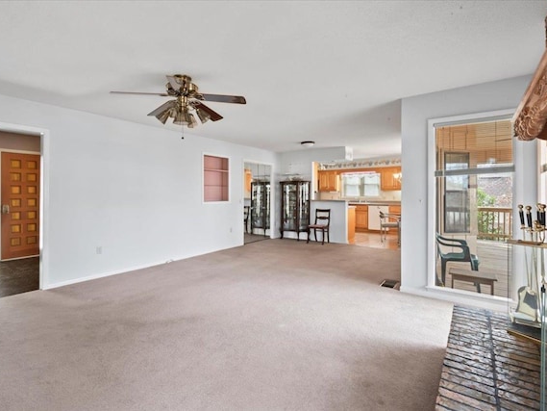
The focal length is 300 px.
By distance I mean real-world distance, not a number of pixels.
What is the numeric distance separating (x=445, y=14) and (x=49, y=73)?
3.47 m

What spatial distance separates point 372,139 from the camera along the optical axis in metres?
6.53

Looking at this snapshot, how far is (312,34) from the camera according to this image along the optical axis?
2.29m

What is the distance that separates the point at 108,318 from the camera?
298 centimetres

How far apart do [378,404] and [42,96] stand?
4.59 m

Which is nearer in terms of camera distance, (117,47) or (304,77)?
(117,47)

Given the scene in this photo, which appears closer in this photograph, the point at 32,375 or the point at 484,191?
the point at 32,375

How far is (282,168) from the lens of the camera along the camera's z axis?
28.6 ft

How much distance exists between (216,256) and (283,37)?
446 cm

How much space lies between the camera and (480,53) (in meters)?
2.68

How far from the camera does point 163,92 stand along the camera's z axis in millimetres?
3561

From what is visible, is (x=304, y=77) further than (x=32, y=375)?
Yes

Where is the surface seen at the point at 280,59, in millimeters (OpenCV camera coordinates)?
(56, -1295, 2694)

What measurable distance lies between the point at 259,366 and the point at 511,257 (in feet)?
9.31

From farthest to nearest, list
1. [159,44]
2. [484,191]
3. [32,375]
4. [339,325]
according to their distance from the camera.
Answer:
[484,191], [339,325], [159,44], [32,375]

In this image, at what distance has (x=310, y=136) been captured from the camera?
6268 mm

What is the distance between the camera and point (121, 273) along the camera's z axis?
4.67 meters

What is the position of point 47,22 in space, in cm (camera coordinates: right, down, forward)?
(-159, -128, 207)

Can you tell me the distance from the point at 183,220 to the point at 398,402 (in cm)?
476

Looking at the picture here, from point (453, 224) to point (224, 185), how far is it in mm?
4655

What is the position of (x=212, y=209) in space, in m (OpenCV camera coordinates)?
(-1.31, 0.08, 6.50)

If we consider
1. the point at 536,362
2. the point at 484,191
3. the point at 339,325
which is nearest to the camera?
the point at 536,362

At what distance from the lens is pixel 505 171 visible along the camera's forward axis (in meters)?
3.31
